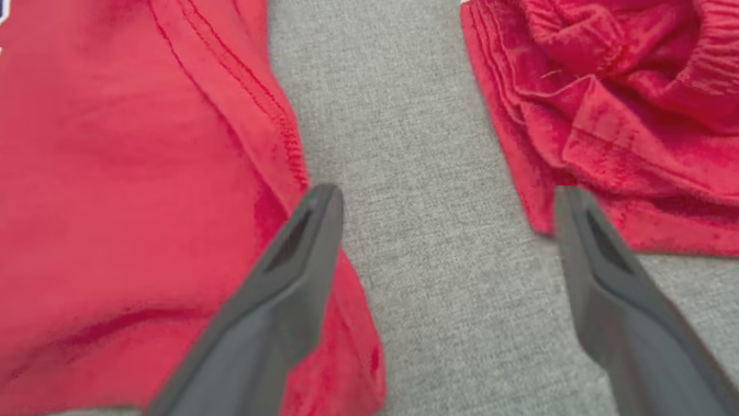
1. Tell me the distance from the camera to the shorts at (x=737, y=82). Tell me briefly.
About 13.6cm.
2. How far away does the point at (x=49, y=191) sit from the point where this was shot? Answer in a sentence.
It's about 17.5cm away.
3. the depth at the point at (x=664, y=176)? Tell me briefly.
13.7cm from the camera.
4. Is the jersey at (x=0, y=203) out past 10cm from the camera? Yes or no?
yes
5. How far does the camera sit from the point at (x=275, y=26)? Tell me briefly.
23.8cm.
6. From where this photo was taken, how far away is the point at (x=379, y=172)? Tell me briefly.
Around 17.7cm.
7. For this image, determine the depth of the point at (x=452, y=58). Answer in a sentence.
I'd estimate 20.9cm.
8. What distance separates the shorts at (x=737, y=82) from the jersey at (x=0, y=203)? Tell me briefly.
Looks like 21.7cm.
